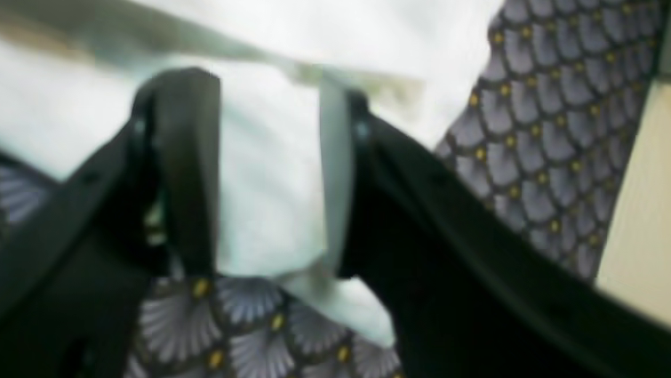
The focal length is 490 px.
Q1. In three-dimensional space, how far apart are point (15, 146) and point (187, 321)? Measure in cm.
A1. 7.7

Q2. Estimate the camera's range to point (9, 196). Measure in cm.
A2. 12.1

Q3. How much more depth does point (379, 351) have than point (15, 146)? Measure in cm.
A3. 10.7

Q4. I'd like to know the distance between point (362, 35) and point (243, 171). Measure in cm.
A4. 5.5

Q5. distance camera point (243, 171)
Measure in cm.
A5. 14.2

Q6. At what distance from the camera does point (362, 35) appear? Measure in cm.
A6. 14.8

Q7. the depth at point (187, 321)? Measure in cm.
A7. 15.9

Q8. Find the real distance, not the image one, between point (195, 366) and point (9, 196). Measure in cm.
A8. 8.2

